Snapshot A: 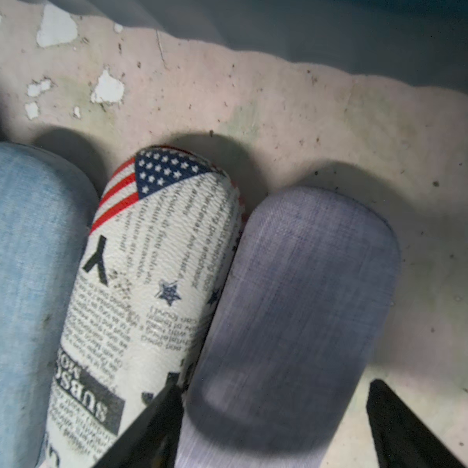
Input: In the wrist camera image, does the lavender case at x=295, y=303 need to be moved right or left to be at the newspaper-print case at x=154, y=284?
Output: Left
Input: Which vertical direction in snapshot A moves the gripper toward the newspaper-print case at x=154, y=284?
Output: Up
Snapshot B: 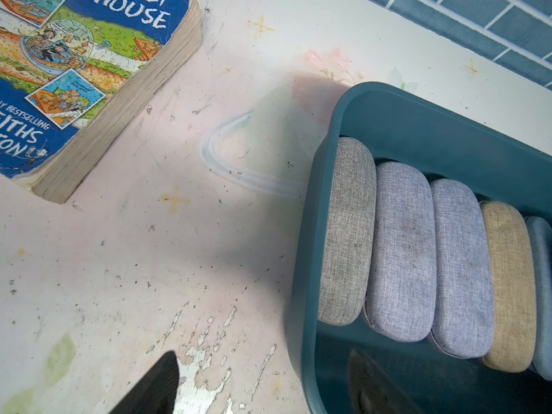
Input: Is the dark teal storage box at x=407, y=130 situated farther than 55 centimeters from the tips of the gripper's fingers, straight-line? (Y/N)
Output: N
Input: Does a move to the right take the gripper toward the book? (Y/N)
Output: N
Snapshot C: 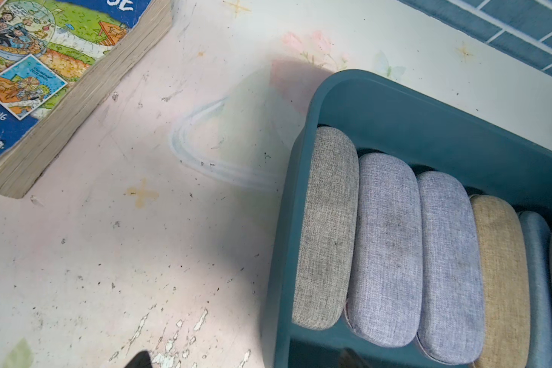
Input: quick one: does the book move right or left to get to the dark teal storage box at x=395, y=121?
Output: Right
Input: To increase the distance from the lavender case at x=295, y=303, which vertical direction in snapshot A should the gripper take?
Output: Down
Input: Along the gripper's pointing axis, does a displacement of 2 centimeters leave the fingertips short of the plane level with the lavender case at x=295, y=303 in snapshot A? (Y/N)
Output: N
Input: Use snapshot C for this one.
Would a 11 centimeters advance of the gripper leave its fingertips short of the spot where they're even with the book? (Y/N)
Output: Y
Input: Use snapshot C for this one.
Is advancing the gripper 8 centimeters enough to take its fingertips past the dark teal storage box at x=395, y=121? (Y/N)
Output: N
